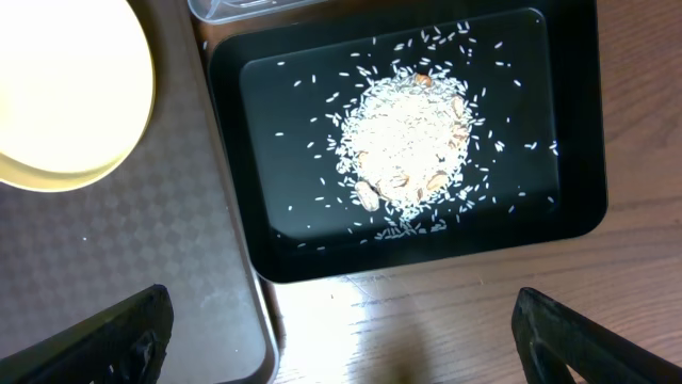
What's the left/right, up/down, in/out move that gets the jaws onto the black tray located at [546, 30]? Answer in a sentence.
Relative to the gripper's fingertips, the black tray is positioned 16.2 centimeters right, 7.4 centimeters up and 22.6 centimeters forward.
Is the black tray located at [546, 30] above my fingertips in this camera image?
Yes.
